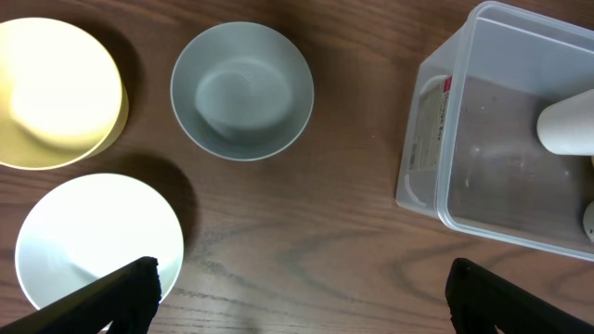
the location of the container at pixel (506,191) relative to the pale grey bowl at pixel (242,82), in camera left/right, up/down, forward/back: 11 inches to the right, 4 inches down and 2 inches forward
Carrying the pale grey bowl at pixel (242,82) to the yellow bowl at pixel (62,91) means a horizontal move to the left in the frame.
The photo shows the container at pixel (506,191), relative to the white bowl at pixel (102,223), on the right.
Looking at the image, the white bowl at pixel (102,223) is positioned relative to the pale grey bowl at pixel (242,82) in this vertical direction: down.
In this shot, the vertical image direction of the yellow bowl at pixel (62,91) with respect to the container at pixel (506,191) is up.
